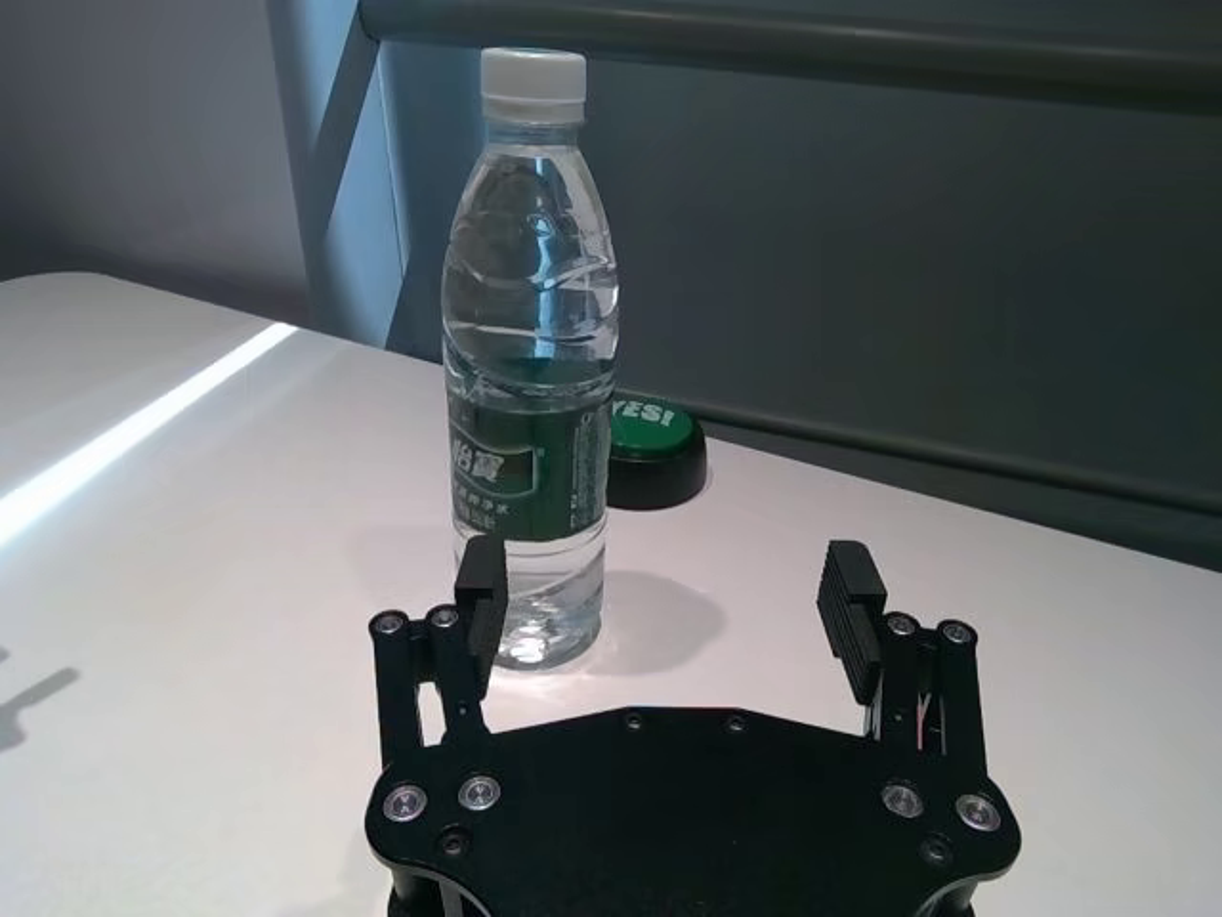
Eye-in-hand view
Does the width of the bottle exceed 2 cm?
yep
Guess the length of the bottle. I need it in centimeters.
22.3 cm
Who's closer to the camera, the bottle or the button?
the bottle
